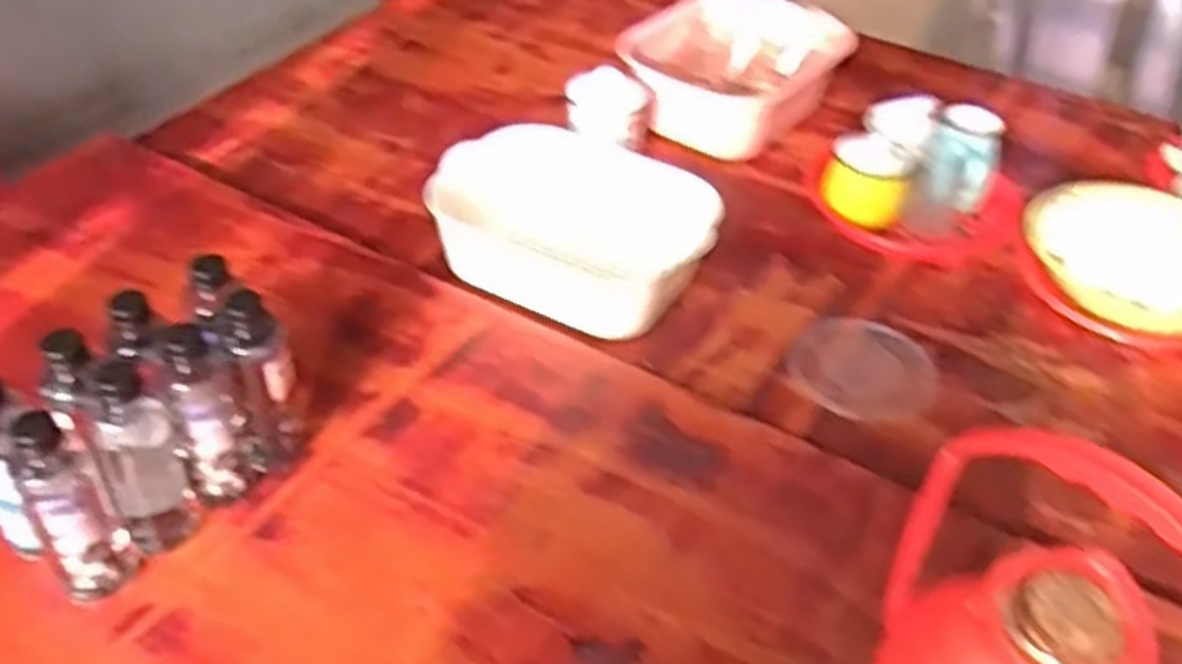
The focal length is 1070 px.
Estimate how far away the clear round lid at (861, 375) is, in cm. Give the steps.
Edge pixels: (789, 347), (936, 396)
Real size ≈ 15.9 cm
Size in pixels = √((936 − 789)² + (396 − 347)²) = 155 px
Depth = focal length × real size / size in pixels = 1070 × 15.9 / 155 = 109.8 cm
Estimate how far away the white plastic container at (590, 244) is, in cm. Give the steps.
Edge pixels: (429, 176), (691, 280)
Real size ≈ 30.7 cm
Size in pixels = √((691 − 429)² + (280 − 176)²) = 282 px
Depth = focal length × real size / size in pixels = 1070 × 30.7 / 282 = 116.5 cm
